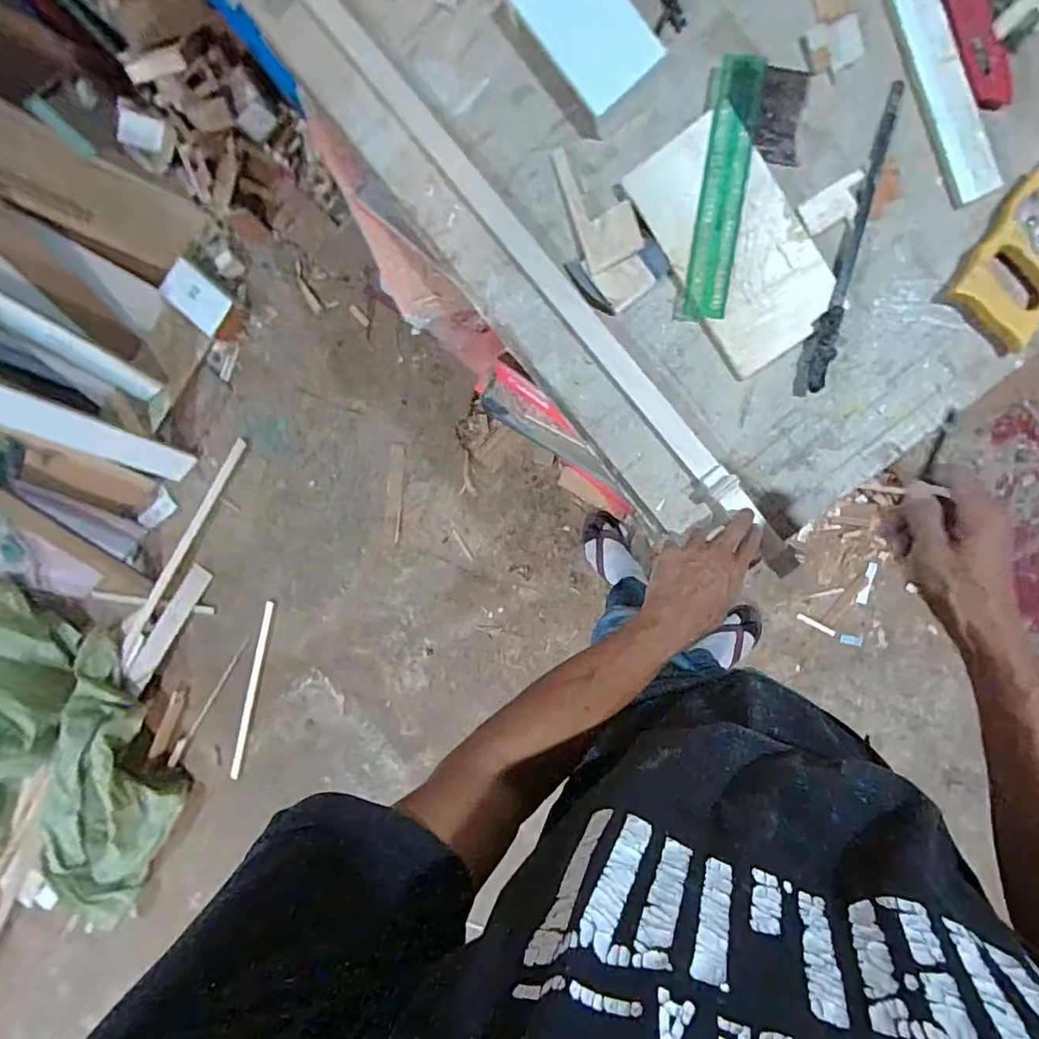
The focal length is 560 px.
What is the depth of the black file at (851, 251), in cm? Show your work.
Opposite edges: (896, 80), (810, 394)
Actual size ~ 34.1 cm
Apparent size = sqrt((896 - 810)**2 + (394 - 80)**2) = 326 px
Depth = focal length * actual size / apparent size = 560 * 34.1 / 326 = 58.6 cm
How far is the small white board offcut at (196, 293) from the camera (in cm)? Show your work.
Opposite edges: (167, 273), (224, 322)
Actual size ~ 18.9 cm
Apparent size = sqrt((224 - 167)**2 + (322 - 273)**2) = 75 px
Depth = focal length * actual size / apparent size = 560 * 18.9 / 75 = 141.1 cm
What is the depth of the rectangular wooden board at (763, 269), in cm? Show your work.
Opposite edges: (668, 142), (794, 348)
Actual size ~ 26.0 cm
Apparent size = sqrt((794 - 668)**2 + (348 - 142)**2) = 241 px
Depth = focal length * actual size / apparent size = 560 * 26.0 / 241 = 60.4 cm
